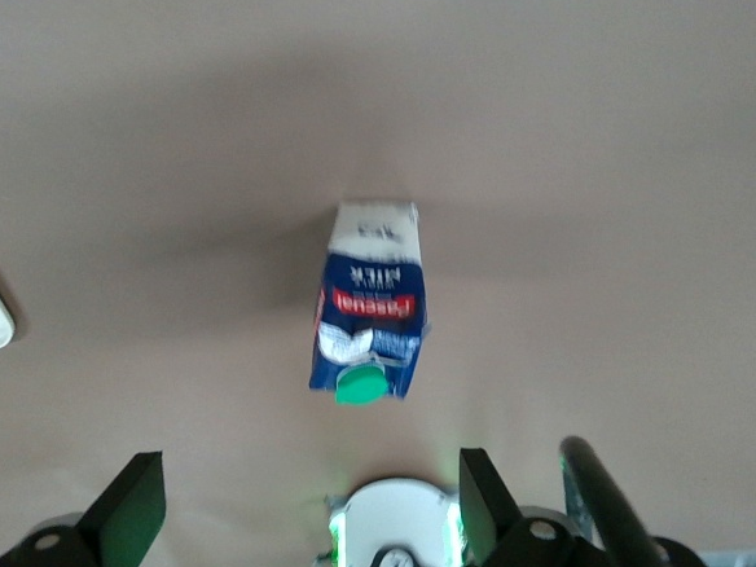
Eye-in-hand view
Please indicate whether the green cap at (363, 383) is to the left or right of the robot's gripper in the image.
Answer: right
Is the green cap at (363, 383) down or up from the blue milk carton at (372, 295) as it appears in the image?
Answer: down
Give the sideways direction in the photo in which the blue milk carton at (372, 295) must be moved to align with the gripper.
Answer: left
